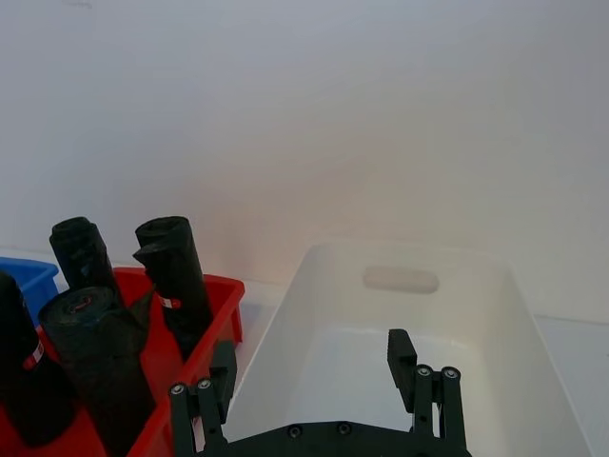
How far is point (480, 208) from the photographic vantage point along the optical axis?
40.5 centimetres

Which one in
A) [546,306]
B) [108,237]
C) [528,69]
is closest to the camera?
[528,69]

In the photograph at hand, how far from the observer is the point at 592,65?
0.312m

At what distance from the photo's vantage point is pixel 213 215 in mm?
505

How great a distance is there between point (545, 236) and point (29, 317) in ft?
1.626

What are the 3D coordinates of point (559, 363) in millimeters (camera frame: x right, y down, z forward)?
(272, 142, 393)

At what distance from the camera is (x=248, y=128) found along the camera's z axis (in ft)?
1.396

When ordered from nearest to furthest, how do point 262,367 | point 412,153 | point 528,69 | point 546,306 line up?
point 262,367
point 528,69
point 412,153
point 546,306

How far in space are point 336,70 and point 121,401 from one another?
0.339 m

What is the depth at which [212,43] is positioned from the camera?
385 mm

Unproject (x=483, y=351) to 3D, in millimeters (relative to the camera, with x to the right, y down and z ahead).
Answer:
(182, 123, 374)

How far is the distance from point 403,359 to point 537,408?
184mm

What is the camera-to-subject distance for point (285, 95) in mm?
395

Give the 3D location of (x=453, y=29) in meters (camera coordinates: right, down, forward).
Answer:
(0.132, -0.174, 0.325)

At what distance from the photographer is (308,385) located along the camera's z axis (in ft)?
1.221

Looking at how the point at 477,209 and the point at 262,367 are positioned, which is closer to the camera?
the point at 262,367

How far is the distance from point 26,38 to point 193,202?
268 millimetres

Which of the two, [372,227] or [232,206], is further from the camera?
[232,206]

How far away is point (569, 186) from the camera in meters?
0.368

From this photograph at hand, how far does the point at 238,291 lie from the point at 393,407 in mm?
193

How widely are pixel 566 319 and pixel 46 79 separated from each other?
0.702m

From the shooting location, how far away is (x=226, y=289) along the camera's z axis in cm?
41.6

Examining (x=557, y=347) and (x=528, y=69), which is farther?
(x=557, y=347)
